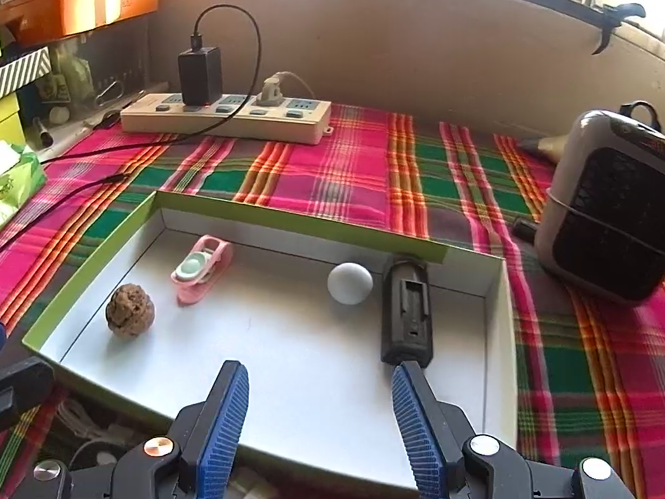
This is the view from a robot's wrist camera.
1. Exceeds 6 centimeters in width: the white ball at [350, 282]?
No
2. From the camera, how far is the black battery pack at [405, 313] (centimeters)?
I'd estimate 20.2 centimeters.
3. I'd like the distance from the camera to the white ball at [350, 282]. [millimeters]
Roughly 221 millimeters from the viewpoint.
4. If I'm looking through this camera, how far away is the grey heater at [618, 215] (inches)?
Close to 7.9 inches.
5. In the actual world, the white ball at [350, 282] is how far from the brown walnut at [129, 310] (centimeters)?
Somewhere around 12.4 centimeters.
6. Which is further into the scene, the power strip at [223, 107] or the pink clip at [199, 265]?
I think the power strip.
